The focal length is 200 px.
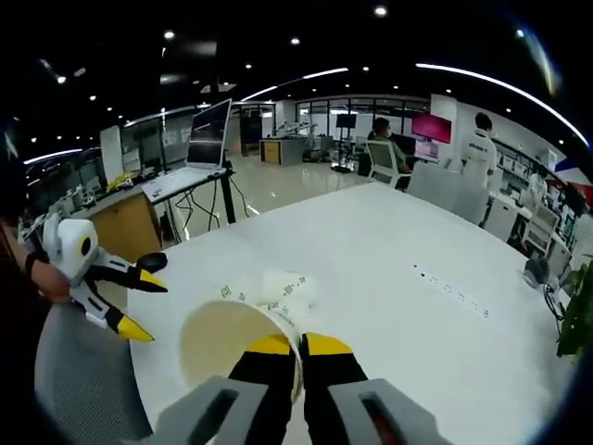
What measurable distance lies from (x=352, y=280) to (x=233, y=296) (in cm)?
23.9

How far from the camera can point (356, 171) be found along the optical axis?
3.92 metres

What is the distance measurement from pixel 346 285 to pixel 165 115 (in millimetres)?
6193

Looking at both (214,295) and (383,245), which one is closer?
(214,295)

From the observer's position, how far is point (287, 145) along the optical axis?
422.8 cm

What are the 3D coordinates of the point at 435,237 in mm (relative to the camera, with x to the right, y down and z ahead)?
(463, -2, 539)

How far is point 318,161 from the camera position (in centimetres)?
474.6

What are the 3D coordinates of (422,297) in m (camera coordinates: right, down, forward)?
(0.262, 0.124, 0.336)

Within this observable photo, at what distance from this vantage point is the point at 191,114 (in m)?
4.20

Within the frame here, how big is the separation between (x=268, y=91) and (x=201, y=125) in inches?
220.34

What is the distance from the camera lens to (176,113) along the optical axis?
390.9cm

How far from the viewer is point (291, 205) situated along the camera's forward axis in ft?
2.36

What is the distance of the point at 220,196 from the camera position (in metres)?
2.84

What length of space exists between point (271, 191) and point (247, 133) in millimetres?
3474

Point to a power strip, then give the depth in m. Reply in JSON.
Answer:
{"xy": [454, 289], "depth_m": 0.341}

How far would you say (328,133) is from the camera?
4.84 meters

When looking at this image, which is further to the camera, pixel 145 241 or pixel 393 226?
pixel 145 241

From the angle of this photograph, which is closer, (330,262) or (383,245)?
(330,262)
